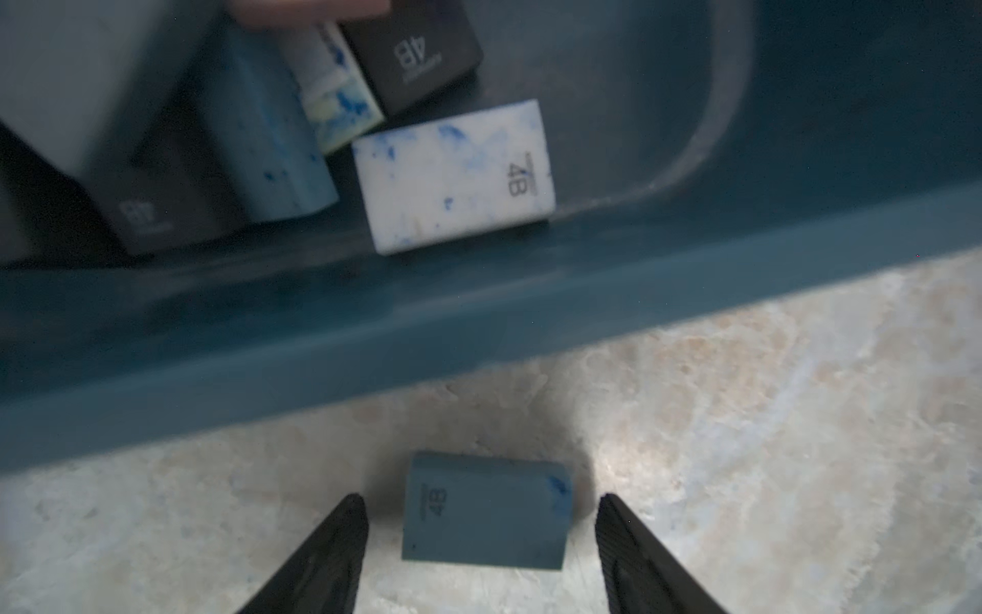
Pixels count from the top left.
<question>how much distance between gripper fingers and the eraser near <487, 510>
Give it in cm.</question>
<answer>0.5</answer>
